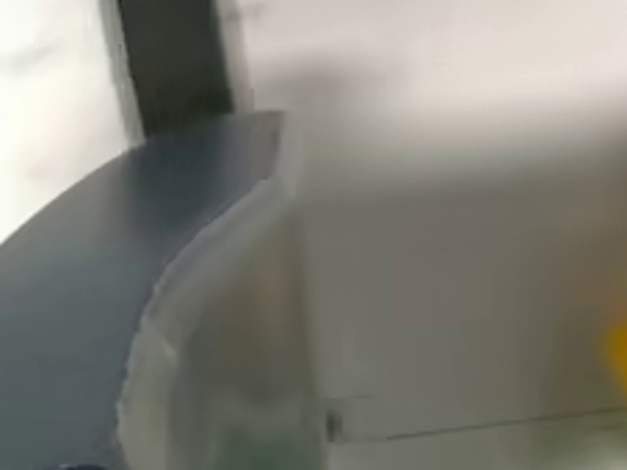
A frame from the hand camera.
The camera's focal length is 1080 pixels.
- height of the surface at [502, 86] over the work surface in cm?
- It's 0.0 centimetres up.
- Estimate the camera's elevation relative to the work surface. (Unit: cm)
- It's 17.8 centimetres up.
